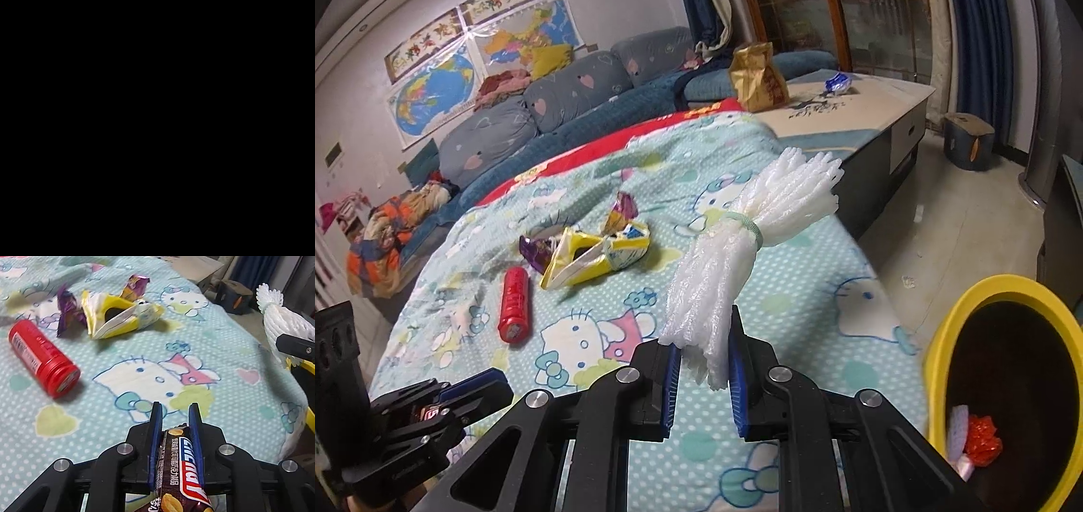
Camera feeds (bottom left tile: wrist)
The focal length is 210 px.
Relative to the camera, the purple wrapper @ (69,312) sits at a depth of 19.7 centimeters.
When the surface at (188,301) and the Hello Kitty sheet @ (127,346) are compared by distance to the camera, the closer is the Hello Kitty sheet @ (127,346).
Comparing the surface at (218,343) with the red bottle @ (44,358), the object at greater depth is the surface at (218,343).
